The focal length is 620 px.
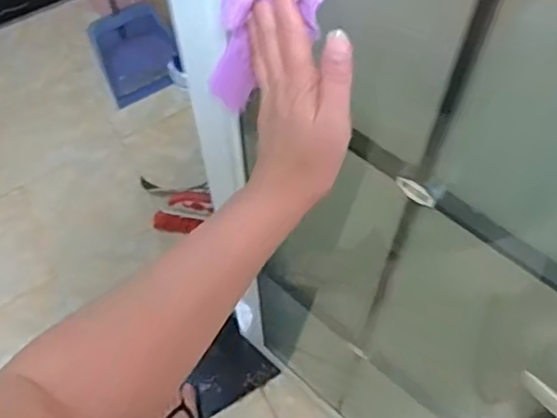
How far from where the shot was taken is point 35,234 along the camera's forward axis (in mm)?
1528

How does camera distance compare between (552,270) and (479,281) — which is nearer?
(552,270)

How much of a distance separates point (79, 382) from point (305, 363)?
3.426ft

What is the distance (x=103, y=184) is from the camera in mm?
1588

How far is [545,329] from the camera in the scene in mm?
1317

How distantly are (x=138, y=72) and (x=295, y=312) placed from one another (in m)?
0.85

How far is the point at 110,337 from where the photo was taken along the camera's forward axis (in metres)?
0.37

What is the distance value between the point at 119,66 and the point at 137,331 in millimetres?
1515

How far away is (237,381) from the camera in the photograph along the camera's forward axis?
4.458 ft

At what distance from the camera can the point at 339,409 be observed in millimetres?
1296

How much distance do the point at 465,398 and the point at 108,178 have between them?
1008mm

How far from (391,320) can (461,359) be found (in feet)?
0.56

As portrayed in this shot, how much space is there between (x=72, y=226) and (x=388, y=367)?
2.766 ft

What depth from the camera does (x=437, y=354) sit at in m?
1.43

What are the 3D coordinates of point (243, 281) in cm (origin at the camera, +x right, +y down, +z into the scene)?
(-2.4, 4.7, 41.1)

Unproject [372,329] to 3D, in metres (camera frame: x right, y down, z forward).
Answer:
(0.218, 0.279, 1.471)

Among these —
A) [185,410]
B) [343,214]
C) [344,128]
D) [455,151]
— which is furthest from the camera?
[343,214]

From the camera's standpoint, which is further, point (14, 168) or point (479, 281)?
point (14, 168)

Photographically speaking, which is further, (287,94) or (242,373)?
(242,373)

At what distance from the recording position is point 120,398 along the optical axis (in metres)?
0.36

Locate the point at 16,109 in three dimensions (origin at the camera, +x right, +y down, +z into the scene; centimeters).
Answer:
(-72.1, -27.4, 165.6)

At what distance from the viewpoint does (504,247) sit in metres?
0.47

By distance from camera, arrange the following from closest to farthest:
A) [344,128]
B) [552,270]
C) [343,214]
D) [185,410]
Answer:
[344,128] < [552,270] < [185,410] < [343,214]
